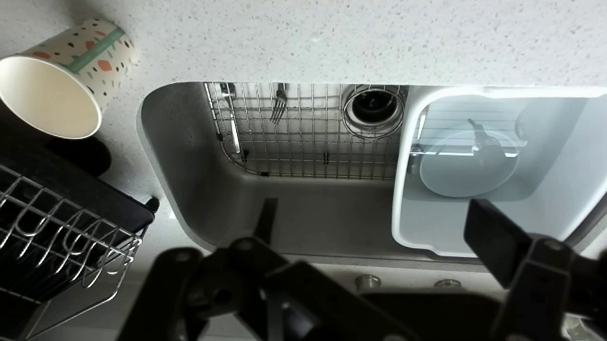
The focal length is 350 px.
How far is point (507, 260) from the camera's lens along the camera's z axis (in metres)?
0.13

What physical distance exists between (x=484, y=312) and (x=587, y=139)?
612 millimetres

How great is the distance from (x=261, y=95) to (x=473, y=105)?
1.288 feet

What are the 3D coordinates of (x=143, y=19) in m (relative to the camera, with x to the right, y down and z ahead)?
(-0.170, -0.160, 0.364)

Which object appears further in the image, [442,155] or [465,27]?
[442,155]

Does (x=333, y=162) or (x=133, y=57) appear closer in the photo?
(x=133, y=57)

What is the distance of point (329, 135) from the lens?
0.75 m

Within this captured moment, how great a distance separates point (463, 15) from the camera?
337 mm

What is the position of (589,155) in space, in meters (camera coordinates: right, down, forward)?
(0.443, -0.027, 0.544)

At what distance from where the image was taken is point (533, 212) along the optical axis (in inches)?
26.61

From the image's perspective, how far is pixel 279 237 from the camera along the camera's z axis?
74.1cm

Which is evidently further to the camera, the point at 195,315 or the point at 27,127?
the point at 27,127

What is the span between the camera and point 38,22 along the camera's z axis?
37.5 centimetres

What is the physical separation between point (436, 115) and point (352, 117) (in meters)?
0.16

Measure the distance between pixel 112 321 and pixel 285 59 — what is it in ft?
2.25

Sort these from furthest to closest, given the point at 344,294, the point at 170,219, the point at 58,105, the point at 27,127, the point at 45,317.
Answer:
the point at 45,317 > the point at 170,219 > the point at 27,127 > the point at 58,105 > the point at 344,294

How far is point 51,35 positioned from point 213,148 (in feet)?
1.29

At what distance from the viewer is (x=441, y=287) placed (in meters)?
0.74

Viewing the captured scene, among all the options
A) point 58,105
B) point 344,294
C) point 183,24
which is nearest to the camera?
point 344,294

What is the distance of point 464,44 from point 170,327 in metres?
0.38

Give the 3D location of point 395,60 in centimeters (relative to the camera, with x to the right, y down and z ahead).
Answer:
(9.6, -12.1, 37.5)

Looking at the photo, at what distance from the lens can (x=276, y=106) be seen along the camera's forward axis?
27.08 inches

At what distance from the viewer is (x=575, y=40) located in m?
0.35
